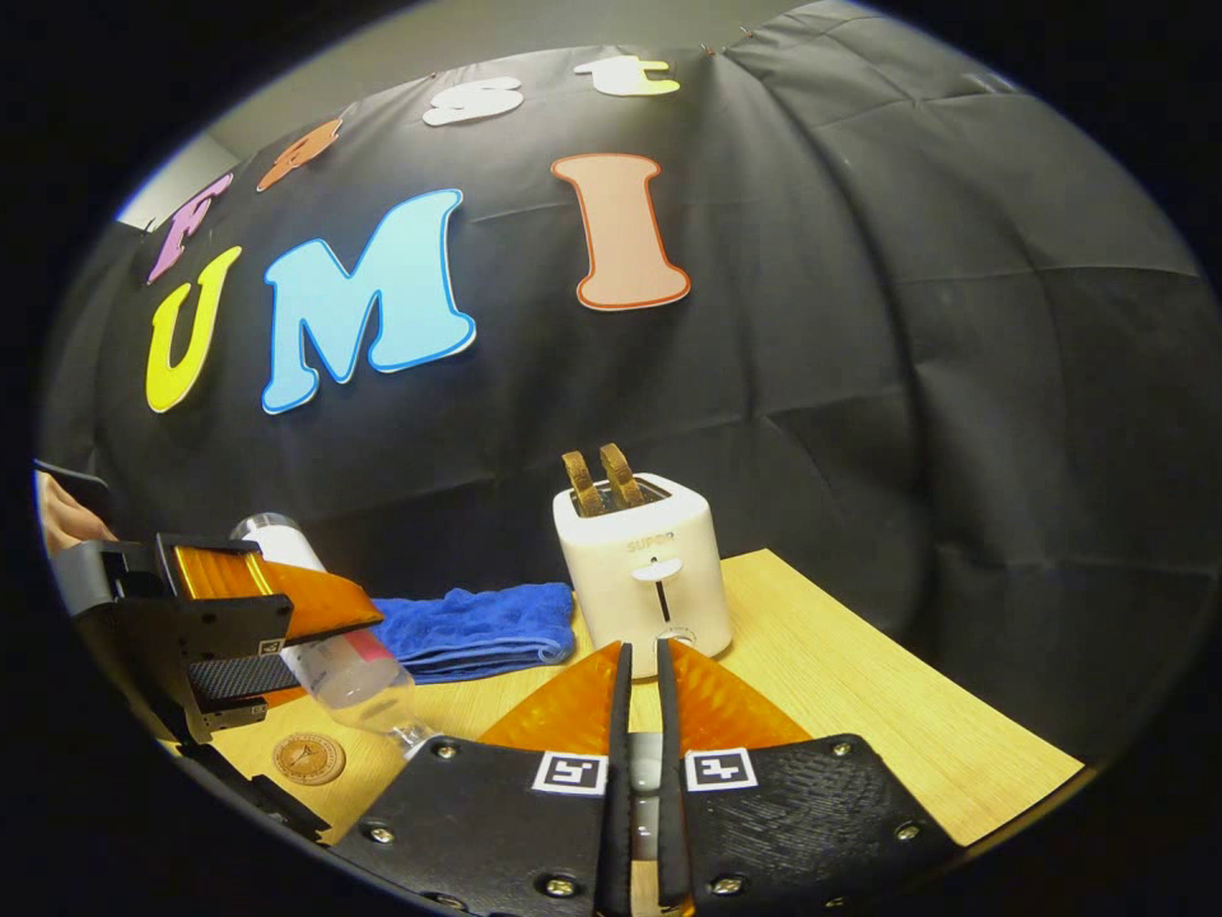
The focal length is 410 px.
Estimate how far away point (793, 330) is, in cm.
51.8
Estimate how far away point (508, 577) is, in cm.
52.1
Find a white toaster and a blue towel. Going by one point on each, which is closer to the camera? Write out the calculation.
White toaster: pixel (640, 549), depth: about 28.9 cm
Blue towel: pixel (460, 638), depth: about 37.7 cm
Compare the depths: 28.9 < 37.7
Closer: white toaster
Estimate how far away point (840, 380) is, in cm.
49.6
